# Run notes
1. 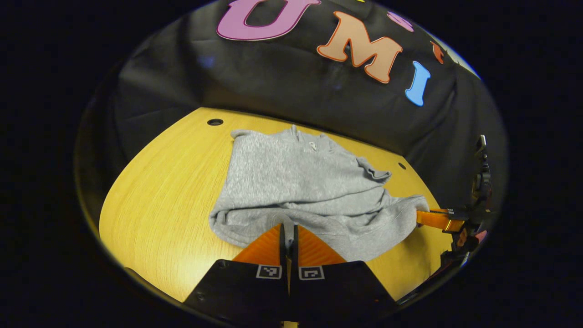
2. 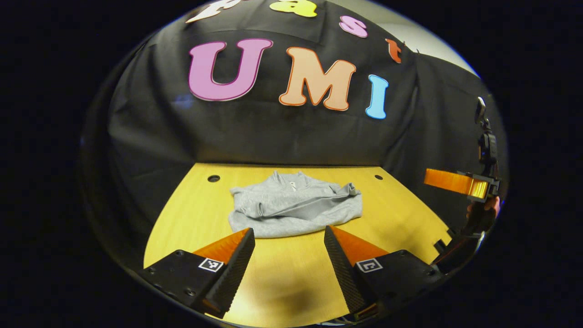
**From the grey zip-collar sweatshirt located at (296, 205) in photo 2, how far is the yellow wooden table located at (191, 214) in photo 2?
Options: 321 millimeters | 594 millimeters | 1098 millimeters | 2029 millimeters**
321 millimeters

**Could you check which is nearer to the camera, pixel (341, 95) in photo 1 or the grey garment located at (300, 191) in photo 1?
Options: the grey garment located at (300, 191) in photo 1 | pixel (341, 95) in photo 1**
the grey garment located at (300, 191) in photo 1

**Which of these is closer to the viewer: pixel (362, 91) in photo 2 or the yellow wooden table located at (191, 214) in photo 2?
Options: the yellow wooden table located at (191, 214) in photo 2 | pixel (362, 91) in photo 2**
the yellow wooden table located at (191, 214) in photo 2

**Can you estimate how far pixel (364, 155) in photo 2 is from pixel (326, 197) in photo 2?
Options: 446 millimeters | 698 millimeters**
446 millimeters

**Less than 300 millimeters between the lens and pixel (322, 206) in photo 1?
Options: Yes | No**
Yes

